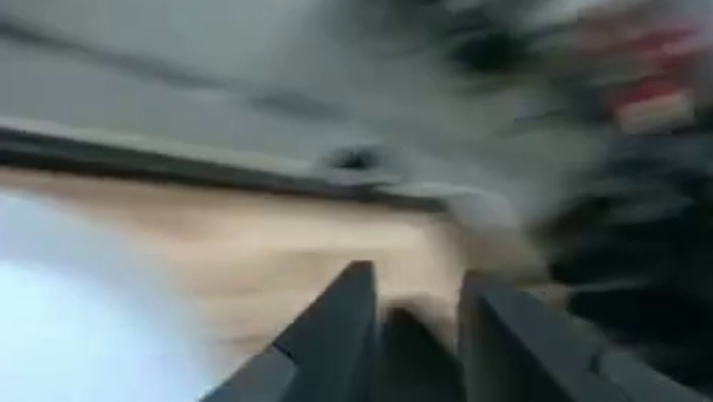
Out of point [219, 32] and point [152, 316], which is closer in?
[A] point [219, 32]
[B] point [152, 316]
B
From the camera, how far is point [394, 245]?
[A] 347 millimeters
[B] 1361 millimeters
[C] 687 millimeters
C
What's the distance from my viewpoint to point [416, 22]?
[A] 2698 millimeters
[B] 4471 millimeters
[C] 983 millimeters
[D] 1628 millimeters
A
what depth is point [349, 290] at
[A] 20 millimeters
[B] 43 millimeters
[C] 94 millimeters
C
What distance separates point [38, 221] from the camera?
[A] 405 millimeters
[B] 212 millimeters
[C] 58 millimeters
[D] 111 millimeters
A
What's the camera depth reading for point [227, 58]?
[A] 2102 millimeters
[B] 3730 millimeters
[C] 6619 millimeters
[D] 1185 millimeters
A
